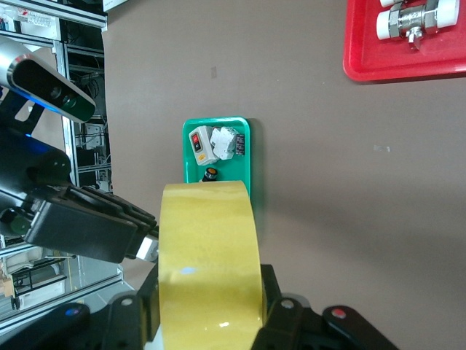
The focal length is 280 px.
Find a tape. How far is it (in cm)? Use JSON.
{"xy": [209, 265], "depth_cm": 13.5}
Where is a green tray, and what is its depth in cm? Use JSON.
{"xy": [234, 169], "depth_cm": 76.2}
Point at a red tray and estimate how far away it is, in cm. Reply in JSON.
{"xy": [371, 58], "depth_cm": 49.8}
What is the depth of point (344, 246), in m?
0.589
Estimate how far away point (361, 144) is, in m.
0.538
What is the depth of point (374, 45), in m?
0.493
